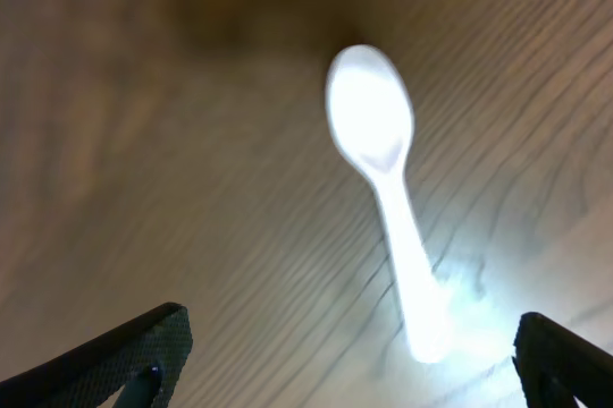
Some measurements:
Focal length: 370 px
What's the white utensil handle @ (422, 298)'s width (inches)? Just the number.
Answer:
0.7
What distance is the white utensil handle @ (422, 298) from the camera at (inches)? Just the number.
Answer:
7.5
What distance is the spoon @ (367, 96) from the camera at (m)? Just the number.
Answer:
0.156
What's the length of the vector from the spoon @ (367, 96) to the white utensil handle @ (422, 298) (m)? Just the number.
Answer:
0.105
